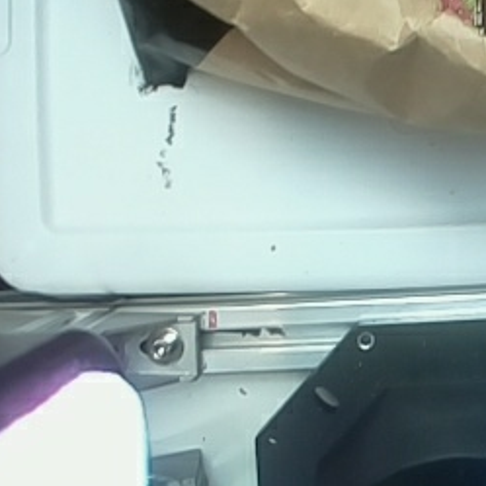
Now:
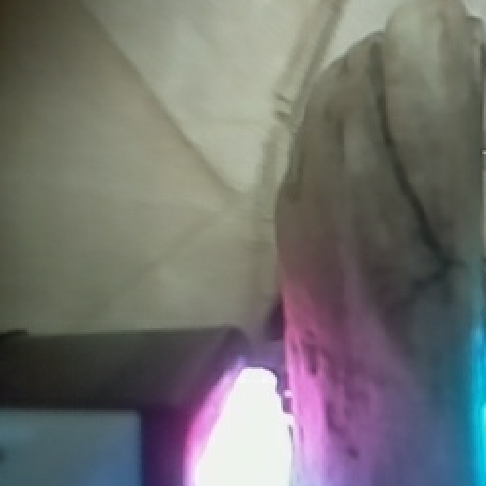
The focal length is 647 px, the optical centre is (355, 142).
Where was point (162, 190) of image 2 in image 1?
out of view
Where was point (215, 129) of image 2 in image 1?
out of view
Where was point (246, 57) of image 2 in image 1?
out of view
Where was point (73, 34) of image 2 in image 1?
out of view
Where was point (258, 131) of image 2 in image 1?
out of view
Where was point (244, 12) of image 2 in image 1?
out of view
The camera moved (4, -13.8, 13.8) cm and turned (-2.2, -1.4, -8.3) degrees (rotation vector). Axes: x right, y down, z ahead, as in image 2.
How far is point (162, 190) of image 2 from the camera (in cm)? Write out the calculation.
Same point in image 1: out of view, so can't triangulate
Depth: about 14.5 cm
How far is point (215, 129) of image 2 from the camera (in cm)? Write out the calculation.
Same point in image 1: out of view, so can't triangulate
Depth: about 14.4 cm
